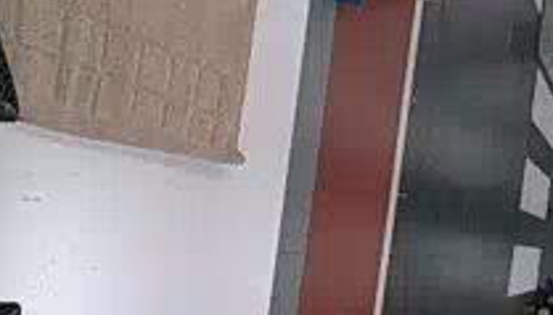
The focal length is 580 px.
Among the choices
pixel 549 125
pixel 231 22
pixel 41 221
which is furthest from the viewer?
pixel 549 125

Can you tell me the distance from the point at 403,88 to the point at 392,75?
16.7 centimetres

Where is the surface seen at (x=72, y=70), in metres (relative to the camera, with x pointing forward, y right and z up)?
(0.326, -0.117, 0.050)

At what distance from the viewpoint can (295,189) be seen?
2179mm

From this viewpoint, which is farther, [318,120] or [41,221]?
[318,120]

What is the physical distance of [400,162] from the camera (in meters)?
3.14

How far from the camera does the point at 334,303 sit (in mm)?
2563

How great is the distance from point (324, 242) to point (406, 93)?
1.10 metres

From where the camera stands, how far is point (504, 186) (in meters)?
5.47

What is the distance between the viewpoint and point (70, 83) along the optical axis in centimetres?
32.5

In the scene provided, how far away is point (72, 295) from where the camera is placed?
1.104 feet

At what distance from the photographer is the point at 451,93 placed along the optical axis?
12.588ft

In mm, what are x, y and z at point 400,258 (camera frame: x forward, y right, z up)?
(3254, 691, -568)

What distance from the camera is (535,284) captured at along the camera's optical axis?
781.1 cm

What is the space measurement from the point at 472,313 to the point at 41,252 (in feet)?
16.66

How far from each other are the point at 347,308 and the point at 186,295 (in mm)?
2370

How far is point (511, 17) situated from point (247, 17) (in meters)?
5.29

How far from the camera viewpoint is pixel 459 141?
4.09 m

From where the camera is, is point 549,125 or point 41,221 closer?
point 41,221

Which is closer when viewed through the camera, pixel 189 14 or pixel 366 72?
pixel 189 14

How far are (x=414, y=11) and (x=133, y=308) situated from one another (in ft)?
9.88

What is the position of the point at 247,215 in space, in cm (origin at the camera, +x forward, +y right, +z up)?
(49.1, -2.6, -5.0)

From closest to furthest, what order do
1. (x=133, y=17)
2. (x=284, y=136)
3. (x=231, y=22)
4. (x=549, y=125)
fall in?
(x=133, y=17)
(x=231, y=22)
(x=284, y=136)
(x=549, y=125)
